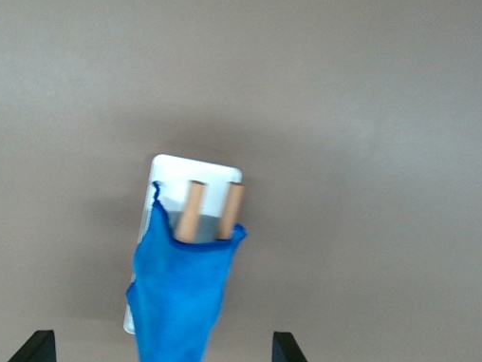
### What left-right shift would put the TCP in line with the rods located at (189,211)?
1.2 cm to the right.

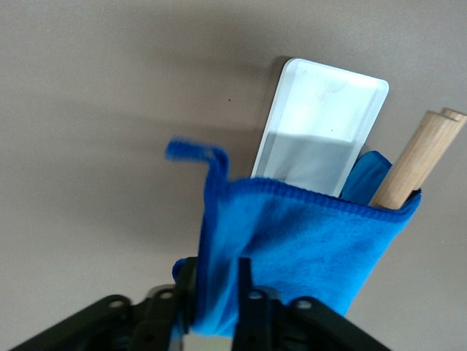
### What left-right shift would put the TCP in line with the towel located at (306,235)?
5.0 cm to the right.

